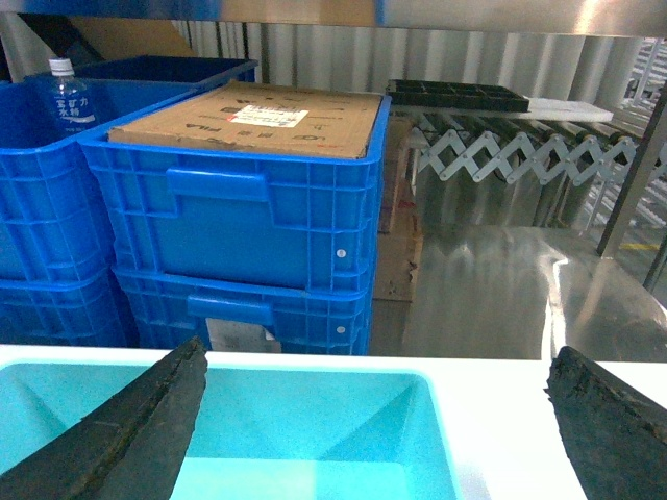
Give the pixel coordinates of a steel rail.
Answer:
(470, 11)

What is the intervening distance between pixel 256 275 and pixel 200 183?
0.411 feet

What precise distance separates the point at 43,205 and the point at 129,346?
0.23 metres

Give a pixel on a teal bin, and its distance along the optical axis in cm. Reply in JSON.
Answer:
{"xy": [314, 416], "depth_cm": 32.4}

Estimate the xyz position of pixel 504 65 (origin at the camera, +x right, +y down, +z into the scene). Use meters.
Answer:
(0.681, -0.810, 1.715)

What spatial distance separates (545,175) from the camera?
1.32m

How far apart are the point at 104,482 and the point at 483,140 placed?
1.37 meters

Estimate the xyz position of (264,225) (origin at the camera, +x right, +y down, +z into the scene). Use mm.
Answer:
(-82, -38, 450)

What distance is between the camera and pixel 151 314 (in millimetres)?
534

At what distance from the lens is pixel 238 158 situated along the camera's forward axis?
407 mm

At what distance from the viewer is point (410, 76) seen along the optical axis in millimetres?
1812

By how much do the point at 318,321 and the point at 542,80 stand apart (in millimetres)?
1746

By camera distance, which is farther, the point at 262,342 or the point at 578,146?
the point at 578,146

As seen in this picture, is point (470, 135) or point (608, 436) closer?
point (608, 436)

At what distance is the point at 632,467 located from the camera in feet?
0.24

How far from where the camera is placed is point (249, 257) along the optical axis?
47.5 centimetres

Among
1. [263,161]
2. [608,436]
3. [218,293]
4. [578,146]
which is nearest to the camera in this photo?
[608,436]

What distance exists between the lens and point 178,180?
0.42 m

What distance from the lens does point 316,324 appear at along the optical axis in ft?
1.66
